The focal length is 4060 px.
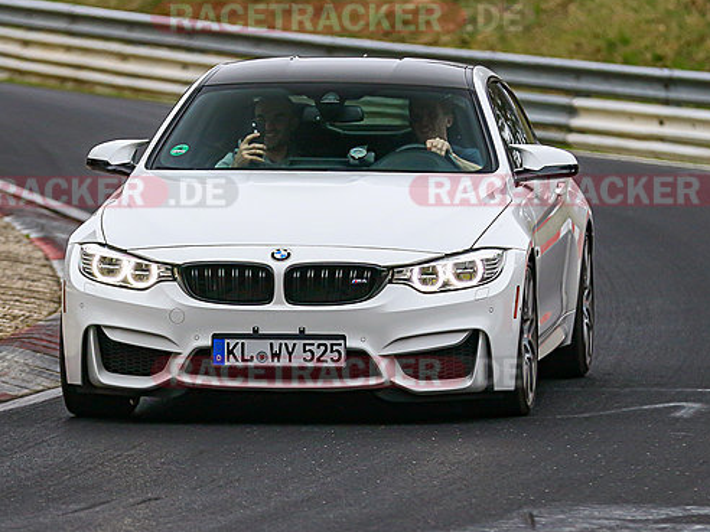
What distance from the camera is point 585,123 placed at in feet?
145

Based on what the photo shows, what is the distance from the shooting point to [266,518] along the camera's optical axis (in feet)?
45.0

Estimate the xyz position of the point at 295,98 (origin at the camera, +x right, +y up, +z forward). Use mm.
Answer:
(-291, 813, 19711)

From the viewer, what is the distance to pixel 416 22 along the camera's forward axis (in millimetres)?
59942

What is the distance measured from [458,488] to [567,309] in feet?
18.6

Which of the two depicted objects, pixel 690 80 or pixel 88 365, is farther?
pixel 690 80

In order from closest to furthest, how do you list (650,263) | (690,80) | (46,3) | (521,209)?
1. (521,209)
2. (650,263)
3. (690,80)
4. (46,3)

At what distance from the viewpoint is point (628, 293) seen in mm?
26450

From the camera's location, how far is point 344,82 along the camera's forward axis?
781 inches

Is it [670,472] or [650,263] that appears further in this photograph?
[650,263]

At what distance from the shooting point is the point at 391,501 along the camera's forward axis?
46.7 feet

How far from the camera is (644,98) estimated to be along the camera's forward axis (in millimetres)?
43313

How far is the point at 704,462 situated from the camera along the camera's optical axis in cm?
1575

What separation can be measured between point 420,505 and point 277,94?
589 cm

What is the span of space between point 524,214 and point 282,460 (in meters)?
3.05

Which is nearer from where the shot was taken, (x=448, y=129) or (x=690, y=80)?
(x=448, y=129)

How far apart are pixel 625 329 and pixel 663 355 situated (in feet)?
6.32

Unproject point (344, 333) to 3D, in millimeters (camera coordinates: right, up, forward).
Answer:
(-45, -282, 16894)

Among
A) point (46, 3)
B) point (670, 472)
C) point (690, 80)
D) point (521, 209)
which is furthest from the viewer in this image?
point (46, 3)

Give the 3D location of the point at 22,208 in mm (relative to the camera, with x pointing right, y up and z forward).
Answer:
(-2610, 453, 31860)

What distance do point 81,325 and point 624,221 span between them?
16.7 metres

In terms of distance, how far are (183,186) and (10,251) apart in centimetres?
873

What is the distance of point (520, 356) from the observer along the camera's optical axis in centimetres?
1745
